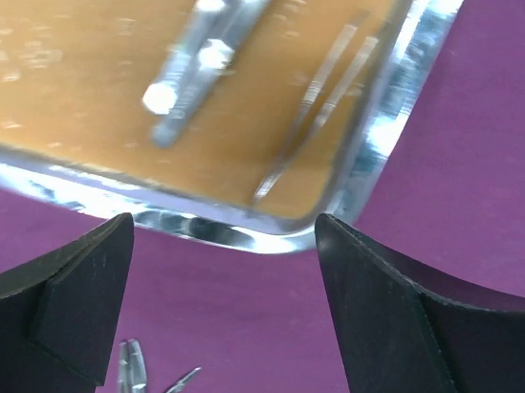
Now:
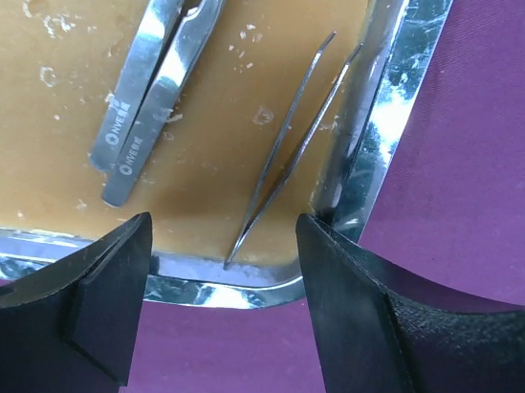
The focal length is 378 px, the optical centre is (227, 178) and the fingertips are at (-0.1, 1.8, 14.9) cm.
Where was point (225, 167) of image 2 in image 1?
[260, 121]
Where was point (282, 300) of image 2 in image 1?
[294, 248]
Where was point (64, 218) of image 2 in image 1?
[115, 155]
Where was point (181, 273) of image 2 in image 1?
[207, 215]
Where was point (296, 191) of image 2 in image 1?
[318, 149]
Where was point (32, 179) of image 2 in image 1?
[95, 116]
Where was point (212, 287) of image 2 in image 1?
[234, 229]
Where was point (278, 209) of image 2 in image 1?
[300, 165]
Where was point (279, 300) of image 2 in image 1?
[292, 248]
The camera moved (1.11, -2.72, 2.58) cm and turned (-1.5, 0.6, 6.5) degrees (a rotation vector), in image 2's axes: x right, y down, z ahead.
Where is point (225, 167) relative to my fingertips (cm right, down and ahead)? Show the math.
Same point in image 1: (260, 121)
Lens distortion: small
Corrected for the turn = (260, 121) rotated by (1.5, -0.6, -6.5) degrees = (249, 108)
Shift in y = 108 - 167 = -59 px
Pixels from centre = 108 - 178 = -70 px
Depth = (focal length * move down - pixels from centre * move ahead) / shift = (378 * (-2.72) - (-70) * 2.58) / (-59) = (-1028.16 - (-180.6)) / (-59) = -847.56 / (-59) = 14.4 cm
Right of the camera = (x - centre x) * depth / focal length = (225 - 227) * 14.4 / 378 = -0.1 cm
Down from the camera = (y - centre y) * depth / focal length = (167 - 178) * 14.4 / 378 = -0.4 cm
Offset = (right, down, depth) - fingertips = (-0.1, -0.4, 14.4) - (-0.1, 1.8, 14.9) = (0.0, -2.2, -0.5) cm
Between the fingers? no
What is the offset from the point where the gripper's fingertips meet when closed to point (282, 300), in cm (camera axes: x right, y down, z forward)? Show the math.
Same point in image 1: (294, 248)
Lens distortion: small
Corrected for the turn = (294, 248) rotated by (1.5, -0.6, -6.5) degrees = (297, 230)
Shift in y = 230 - 300 = -70 px
Pixels from centre = 230 - 178 = 52 px
Depth = (focal length * move down - pixels from centre * move ahead) / shift = (378 * (-2.72) - 52 * 2.58) / (-70) = (-1028.16 - 134.16) / (-70) = -1162.32 / (-70) = 16.6 cm
Right of the camera = (x - centre x) * depth / focal length = (282 - 227) * 16.6 / 378 = 2.4 cm
Down from the camera = (y - centre y) * depth / focal length = (300 - 178) * 16.6 / 378 = 5.4 cm
Offset = (right, down, depth) - fingertips = (2.4, 5.4, 16.6) - (-0.1, 1.8, 14.9) = (2.5, 3.6, 1.7) cm
Between the fingers? no
